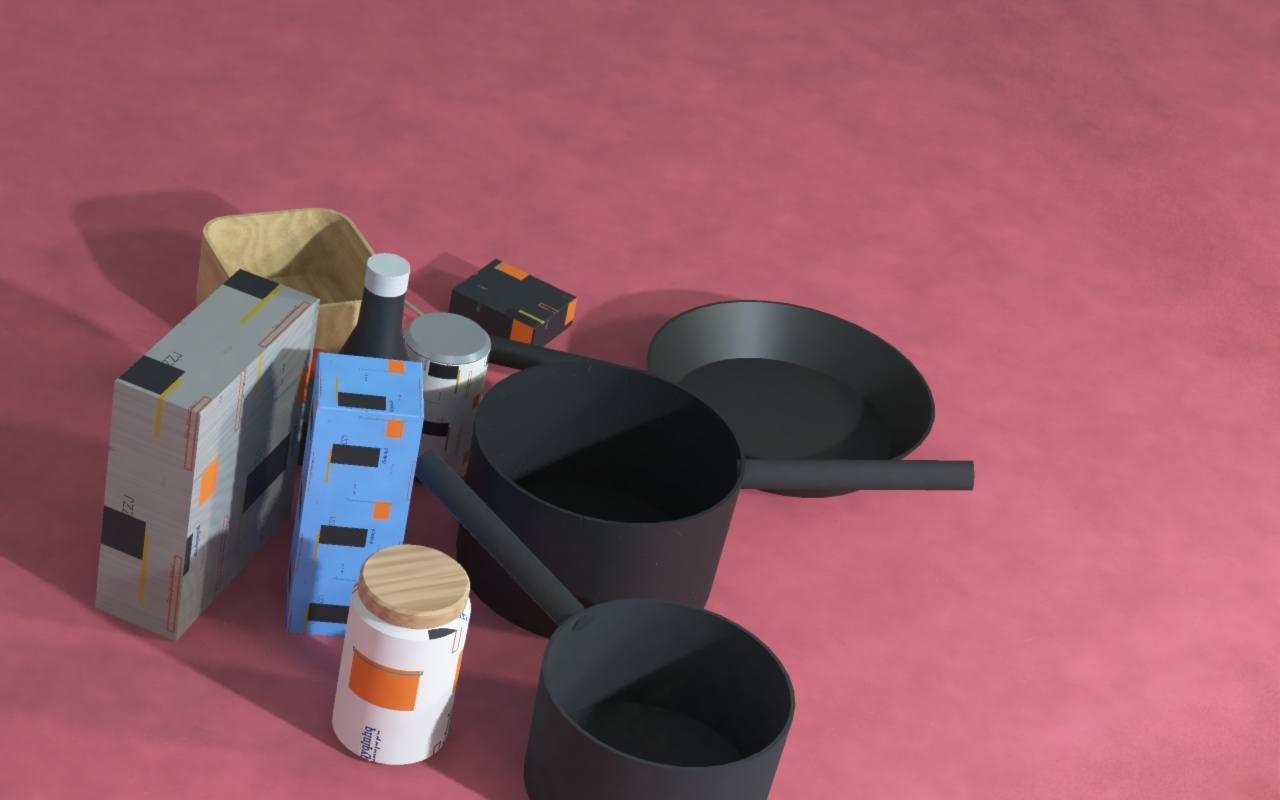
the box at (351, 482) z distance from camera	6 ft.
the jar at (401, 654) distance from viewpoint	6 ft.
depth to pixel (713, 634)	6 ft.
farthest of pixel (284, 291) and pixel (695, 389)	Pixel (695, 389).
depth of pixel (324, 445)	6 ft.
